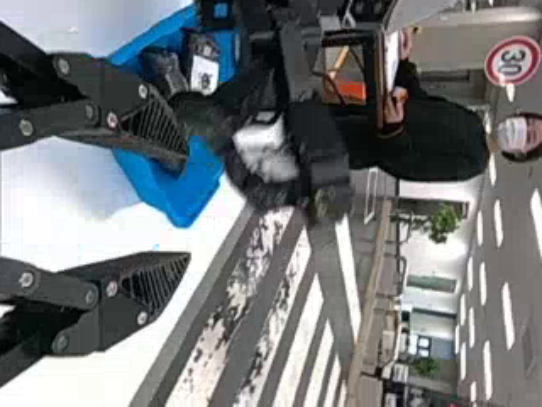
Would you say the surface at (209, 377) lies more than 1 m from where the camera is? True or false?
true
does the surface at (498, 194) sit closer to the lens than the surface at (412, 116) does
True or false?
false
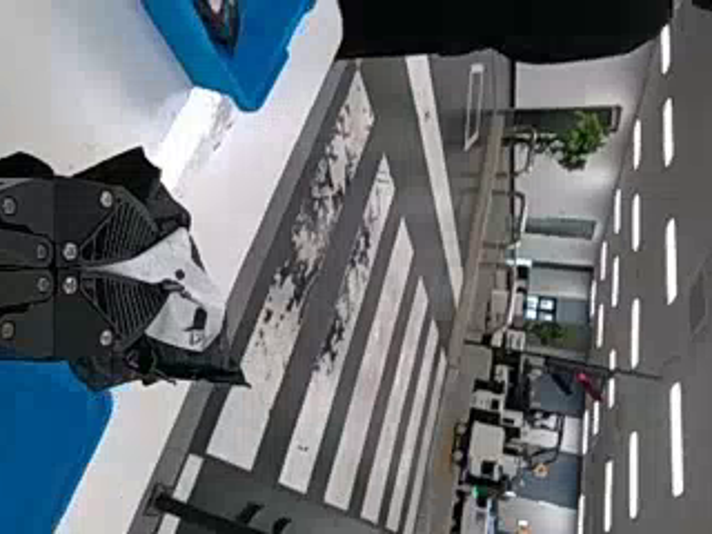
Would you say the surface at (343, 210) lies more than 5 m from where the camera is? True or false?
false
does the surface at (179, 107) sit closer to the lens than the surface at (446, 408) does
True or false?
true
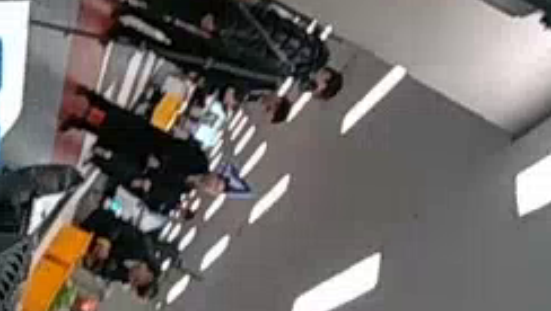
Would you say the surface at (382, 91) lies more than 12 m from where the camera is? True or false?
false
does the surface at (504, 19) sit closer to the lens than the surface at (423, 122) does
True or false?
true
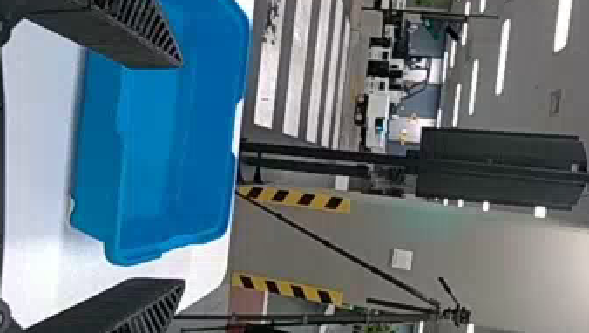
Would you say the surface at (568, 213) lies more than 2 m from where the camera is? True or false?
true
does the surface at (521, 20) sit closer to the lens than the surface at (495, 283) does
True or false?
false
